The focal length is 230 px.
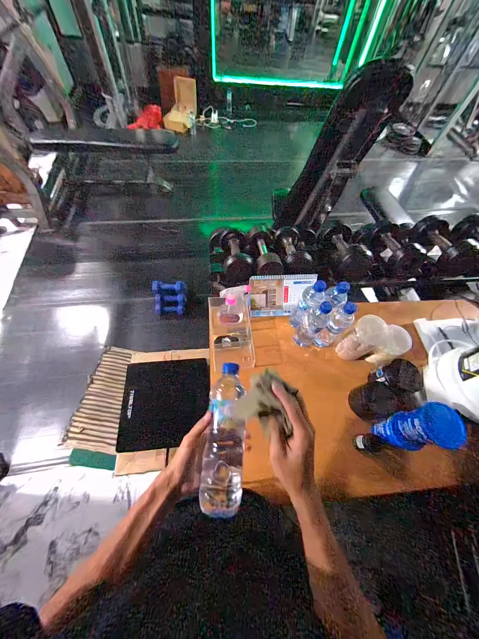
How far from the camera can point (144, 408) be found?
29.17 inches

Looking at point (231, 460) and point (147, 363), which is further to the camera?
point (147, 363)

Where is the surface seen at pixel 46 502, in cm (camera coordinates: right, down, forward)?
(-103.4, 97.9, 124.8)

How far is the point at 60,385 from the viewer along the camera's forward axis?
63.24 inches

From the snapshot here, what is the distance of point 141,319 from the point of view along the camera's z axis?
1.920m

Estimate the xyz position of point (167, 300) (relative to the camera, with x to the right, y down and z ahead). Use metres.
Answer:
(-0.557, -0.147, 1.802)

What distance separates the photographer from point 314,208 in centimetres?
133.6

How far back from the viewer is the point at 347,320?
673mm

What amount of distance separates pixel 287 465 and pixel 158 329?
69.31 inches

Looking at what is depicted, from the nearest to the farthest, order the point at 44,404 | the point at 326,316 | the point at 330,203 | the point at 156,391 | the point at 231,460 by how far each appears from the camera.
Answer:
1. the point at 231,460
2. the point at 326,316
3. the point at 156,391
4. the point at 330,203
5. the point at 44,404

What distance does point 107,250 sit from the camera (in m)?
2.045

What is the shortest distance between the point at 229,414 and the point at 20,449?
5.667 feet

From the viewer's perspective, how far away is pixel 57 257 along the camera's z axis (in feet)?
6.961

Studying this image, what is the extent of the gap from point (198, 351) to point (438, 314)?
0.993 metres

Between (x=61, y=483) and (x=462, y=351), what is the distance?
74.85 inches

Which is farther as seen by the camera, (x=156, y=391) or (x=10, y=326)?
(x=10, y=326)

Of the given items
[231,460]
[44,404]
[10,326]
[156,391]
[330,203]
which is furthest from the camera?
[10,326]

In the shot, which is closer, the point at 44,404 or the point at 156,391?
the point at 156,391

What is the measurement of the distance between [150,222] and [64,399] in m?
1.506

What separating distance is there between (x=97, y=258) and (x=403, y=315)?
2.275 m

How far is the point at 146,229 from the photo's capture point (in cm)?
202.1

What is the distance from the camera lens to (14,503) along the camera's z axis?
123.1 centimetres

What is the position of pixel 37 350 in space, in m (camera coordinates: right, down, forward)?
(-1.481, 0.229, 1.707)
